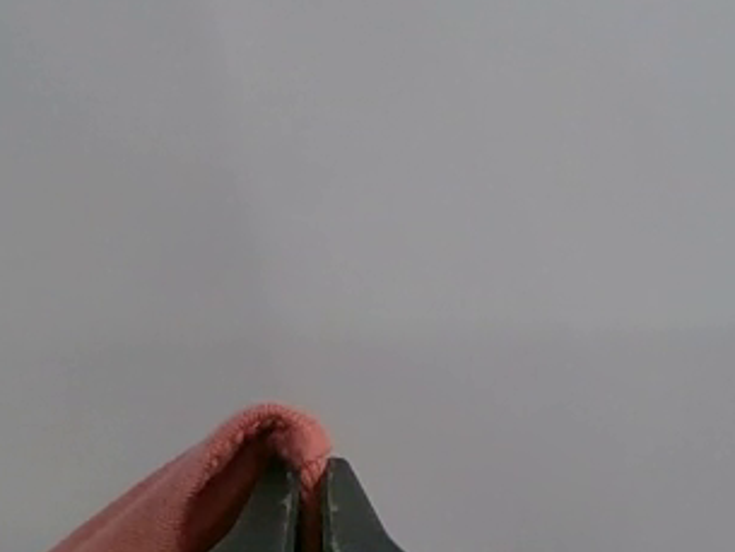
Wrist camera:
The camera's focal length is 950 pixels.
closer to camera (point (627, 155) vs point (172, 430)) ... point (627, 155)
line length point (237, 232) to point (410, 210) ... 126 mm
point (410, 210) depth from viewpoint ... 646 mm
